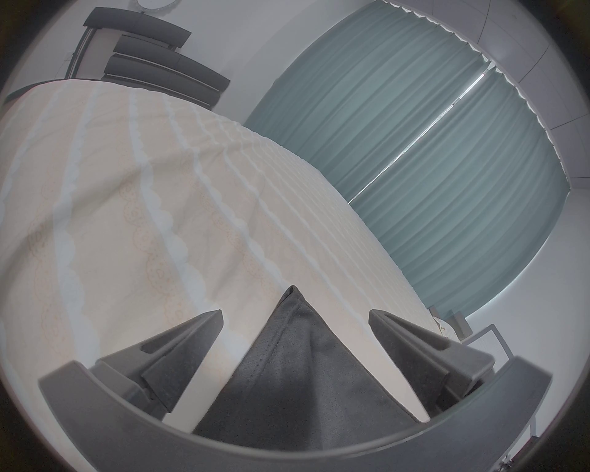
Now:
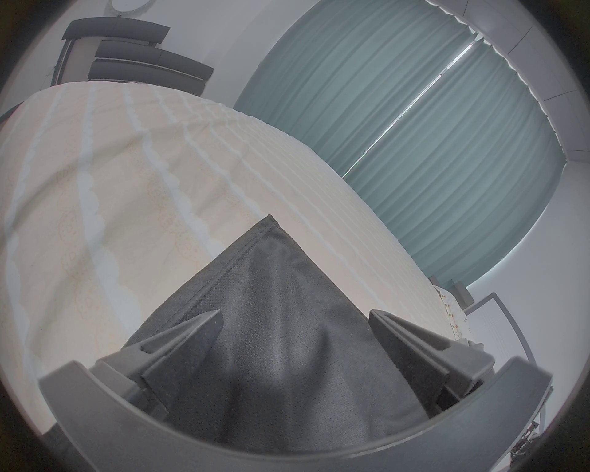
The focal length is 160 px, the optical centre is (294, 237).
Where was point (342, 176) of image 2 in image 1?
[350, 203]
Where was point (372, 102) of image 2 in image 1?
[384, 129]
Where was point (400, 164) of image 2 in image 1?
[408, 193]
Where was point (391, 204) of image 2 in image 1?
[396, 232]
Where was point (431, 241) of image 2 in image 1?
[433, 271]
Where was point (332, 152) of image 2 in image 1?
[341, 176]
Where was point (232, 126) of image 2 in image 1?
[248, 151]
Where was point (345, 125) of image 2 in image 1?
[356, 150]
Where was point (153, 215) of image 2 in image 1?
[158, 311]
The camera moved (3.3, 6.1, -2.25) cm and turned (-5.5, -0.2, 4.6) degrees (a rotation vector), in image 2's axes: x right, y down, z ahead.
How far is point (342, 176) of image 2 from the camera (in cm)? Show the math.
Match in image 1: (350, 203)
Lens distortion: small
Corrected for the turn = (350, 203) rotated by (5.5, 0.2, -4.6) degrees = (349, 182)
Disparity in x = 349 − 342 = 7 px, too small to triangulate
Depth by eye ≈ 135.0 cm
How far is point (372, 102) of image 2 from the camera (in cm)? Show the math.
Match in image 1: (384, 129)
Lens distortion: too large to triangulate
Depth by eye ≈ 100.9 cm
